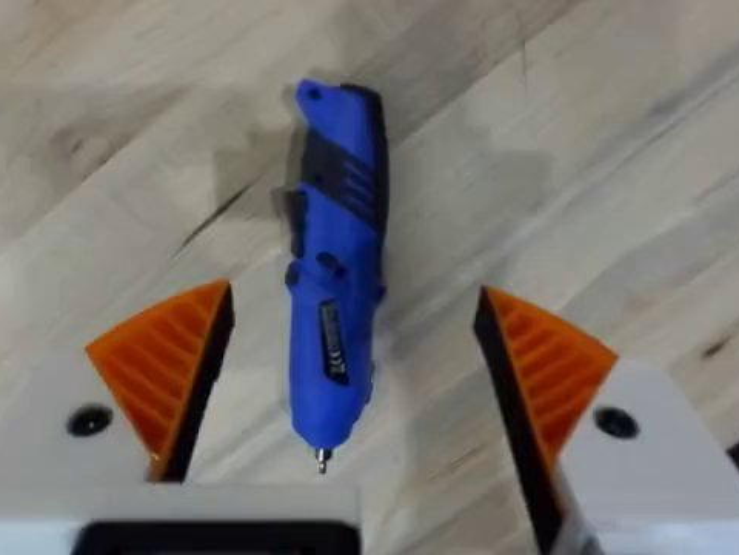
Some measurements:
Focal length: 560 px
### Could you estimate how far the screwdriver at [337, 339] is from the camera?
0.292 m

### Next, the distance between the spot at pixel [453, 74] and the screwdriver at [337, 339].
0.149 m

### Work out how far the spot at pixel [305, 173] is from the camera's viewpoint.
0.273 m

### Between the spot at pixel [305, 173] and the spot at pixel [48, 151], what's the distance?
0.137 m

